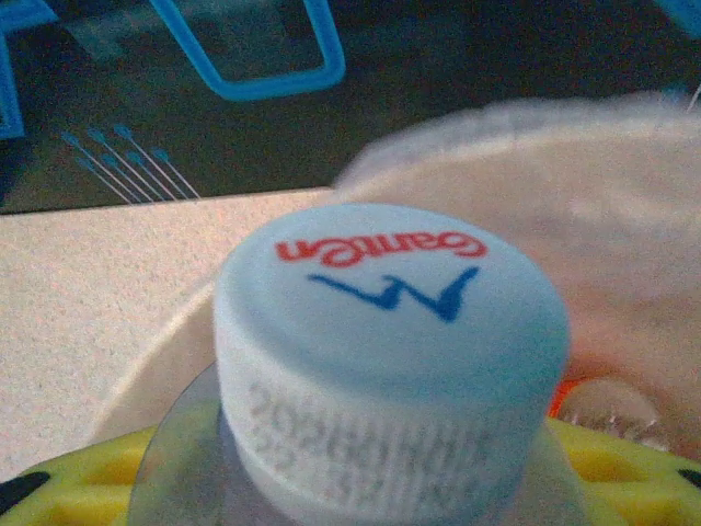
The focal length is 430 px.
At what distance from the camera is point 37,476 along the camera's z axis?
0.206ft

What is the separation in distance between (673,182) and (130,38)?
15.73 inches

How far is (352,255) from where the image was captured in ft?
0.22

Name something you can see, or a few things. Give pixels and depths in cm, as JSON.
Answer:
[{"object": "white-capped bottle", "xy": [389, 351], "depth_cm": 5.4}]

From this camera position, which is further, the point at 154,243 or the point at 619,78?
the point at 154,243

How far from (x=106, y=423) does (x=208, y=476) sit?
62mm

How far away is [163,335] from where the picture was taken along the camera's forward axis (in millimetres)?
114

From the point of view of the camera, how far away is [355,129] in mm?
420

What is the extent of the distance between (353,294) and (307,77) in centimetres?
35.4

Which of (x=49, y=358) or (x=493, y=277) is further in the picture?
(x=49, y=358)

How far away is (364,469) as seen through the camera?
53 millimetres

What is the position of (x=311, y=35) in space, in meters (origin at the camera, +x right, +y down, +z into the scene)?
(-0.032, -0.182, 0.334)

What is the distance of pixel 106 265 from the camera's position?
1.797 feet

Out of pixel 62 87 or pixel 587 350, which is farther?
pixel 62 87

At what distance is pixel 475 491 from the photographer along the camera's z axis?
0.186 feet

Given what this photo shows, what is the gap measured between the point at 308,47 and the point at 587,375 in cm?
30.7

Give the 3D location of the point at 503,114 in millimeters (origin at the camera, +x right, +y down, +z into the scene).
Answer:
(136, -137, 383)

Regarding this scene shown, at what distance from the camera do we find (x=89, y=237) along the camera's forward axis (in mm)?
579
